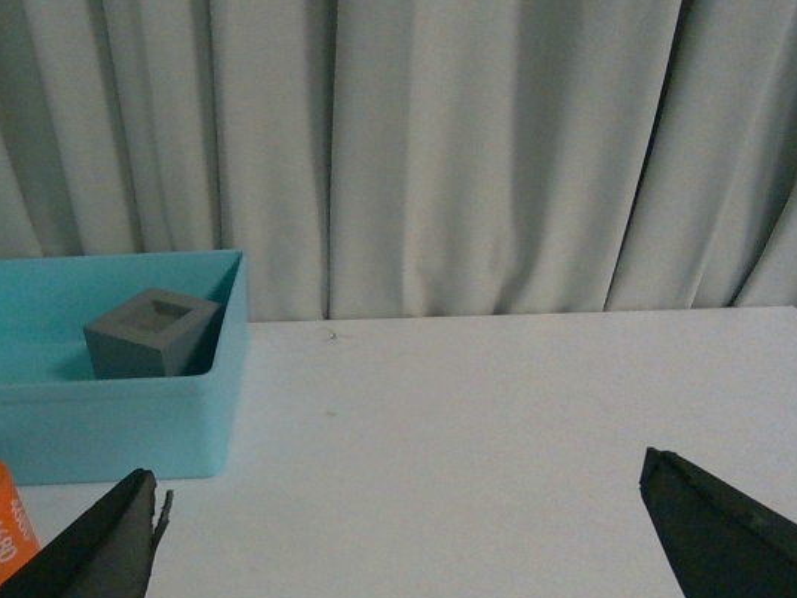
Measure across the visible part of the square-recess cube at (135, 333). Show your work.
Real size: about 10.8 cm
Edge pixels: (85, 335), (210, 331)
Apparent size = sqrt((210 - 85)^2 + (335 - 331)^2) = 125 px
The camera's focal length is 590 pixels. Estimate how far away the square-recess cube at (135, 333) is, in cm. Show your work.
Depth = focal length * real size / apparent size = 590 * 10.8 / 125 = 51.0 cm
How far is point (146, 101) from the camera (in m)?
0.55
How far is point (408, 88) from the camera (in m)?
0.53
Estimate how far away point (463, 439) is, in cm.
51.1
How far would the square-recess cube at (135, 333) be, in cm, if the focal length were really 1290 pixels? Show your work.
Depth = focal length * real size / apparent size = 1290 * 10.8 / 125 = 111.5 cm
